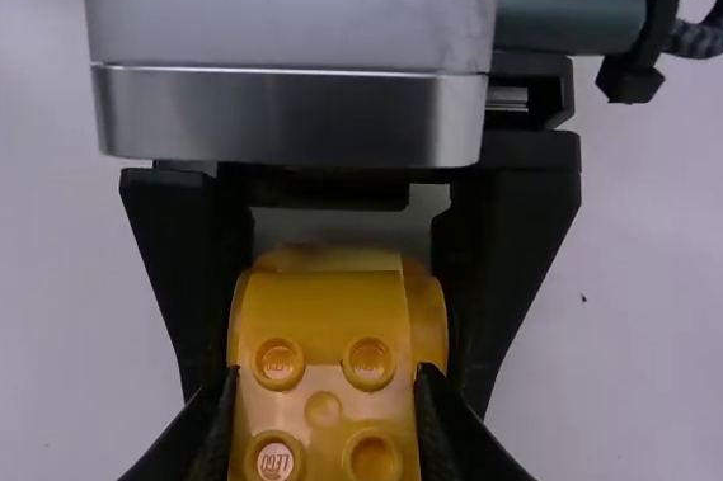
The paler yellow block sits 0.014 m from the gripper's fingertips.
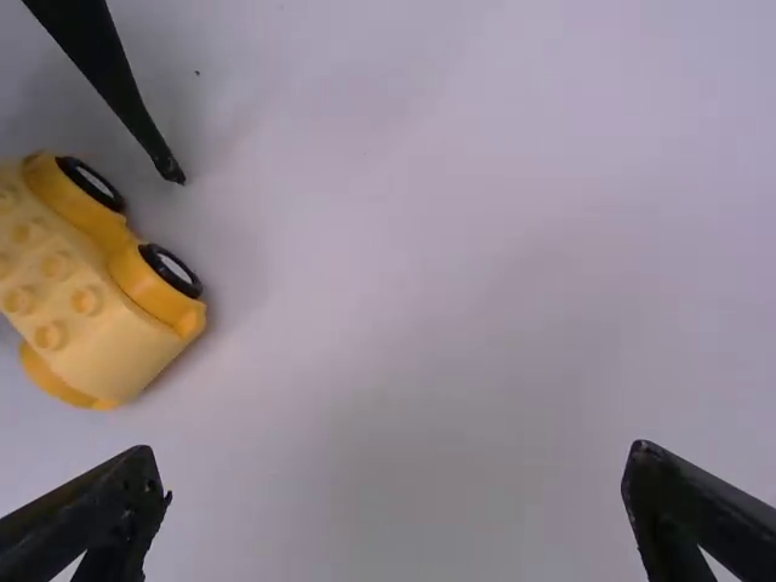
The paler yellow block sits 0.115 m from the gripper's fingertips.
